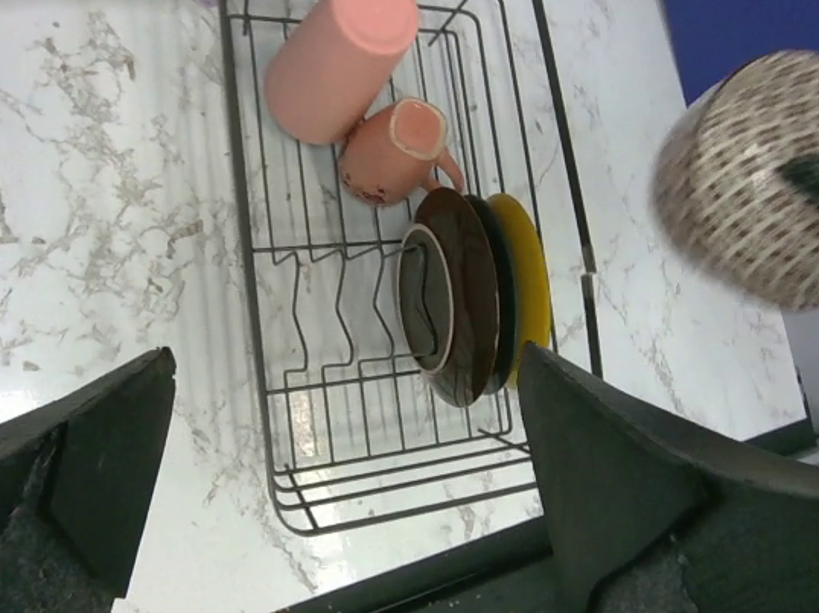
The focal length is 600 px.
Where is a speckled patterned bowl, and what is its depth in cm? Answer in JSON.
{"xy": [743, 165], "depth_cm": 26.2}
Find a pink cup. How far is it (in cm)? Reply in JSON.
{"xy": [334, 64], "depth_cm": 38.6}
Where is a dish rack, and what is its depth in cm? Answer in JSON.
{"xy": [364, 449], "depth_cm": 48.4}
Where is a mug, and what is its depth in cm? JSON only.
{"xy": [388, 160], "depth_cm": 42.5}
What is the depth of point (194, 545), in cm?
43.5
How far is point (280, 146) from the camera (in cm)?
49.7
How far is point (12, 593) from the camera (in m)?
0.079
